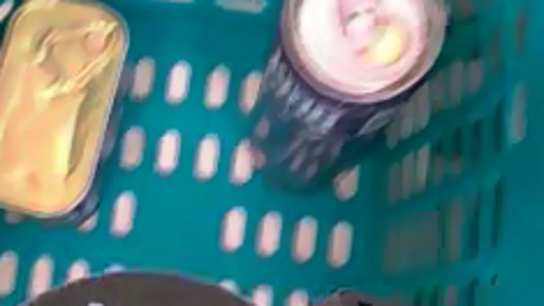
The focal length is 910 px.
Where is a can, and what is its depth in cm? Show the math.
Position in the image: (362, 28)
Edge pixels: (280, 22), (395, 112)
Size in pixels = √((395 - 280)² + (112 - 22)²) = 146 px
Real size ≈ 5.1 cm
Depth = focal length × real size / size in pixels = 910 × 5.1 / 146 = 31.8 cm
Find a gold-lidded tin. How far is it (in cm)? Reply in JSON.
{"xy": [47, 119], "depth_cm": 41.0}
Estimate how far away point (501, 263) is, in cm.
29.8
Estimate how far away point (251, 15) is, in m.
0.45
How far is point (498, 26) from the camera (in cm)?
32.1
